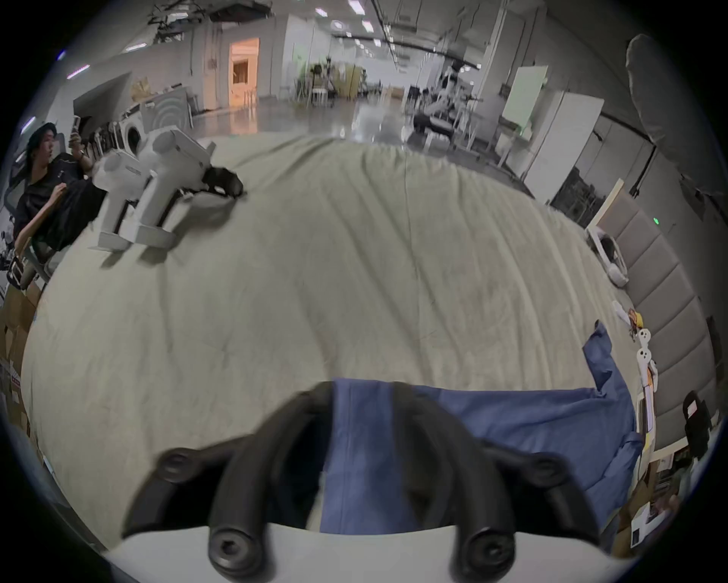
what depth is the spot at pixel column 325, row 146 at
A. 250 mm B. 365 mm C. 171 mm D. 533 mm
D. 533 mm

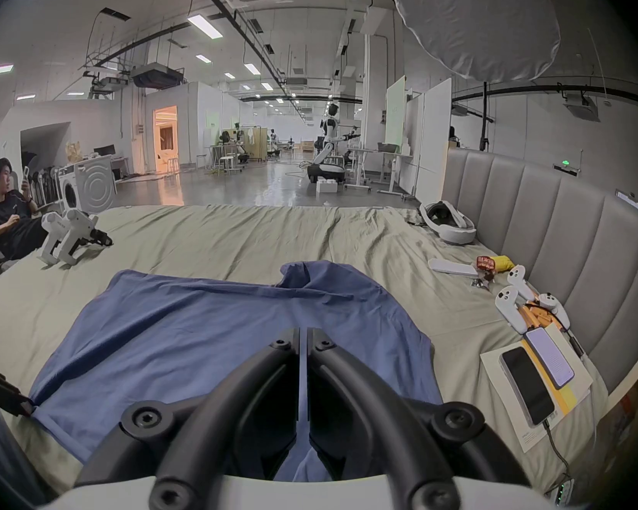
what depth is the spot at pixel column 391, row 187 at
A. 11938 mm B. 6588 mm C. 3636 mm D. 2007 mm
C. 3636 mm

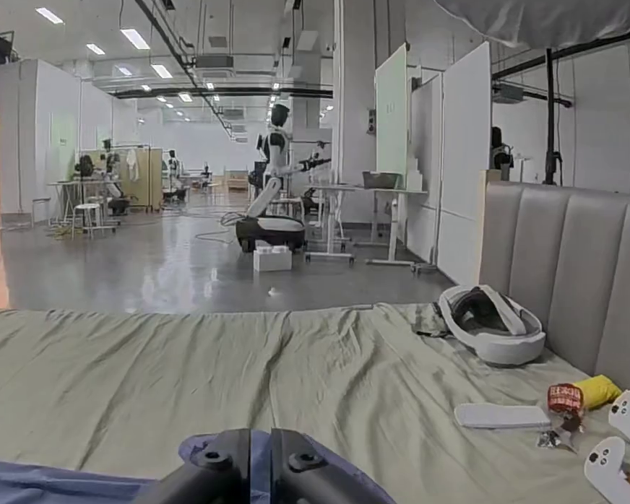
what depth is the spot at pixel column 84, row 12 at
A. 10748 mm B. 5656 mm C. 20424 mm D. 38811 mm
B. 5656 mm

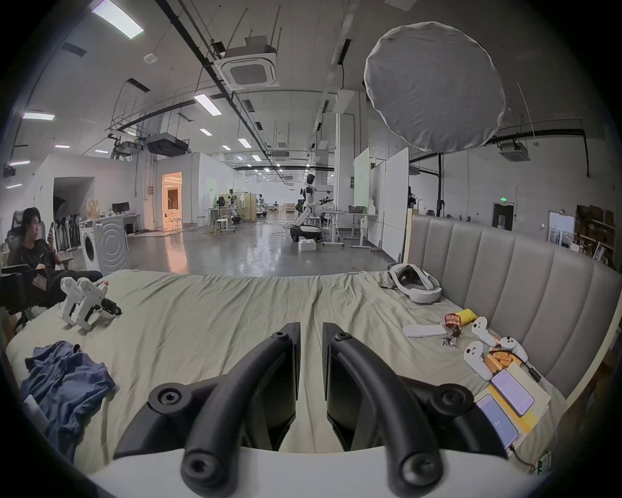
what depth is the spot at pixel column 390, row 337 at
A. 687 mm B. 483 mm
B. 483 mm

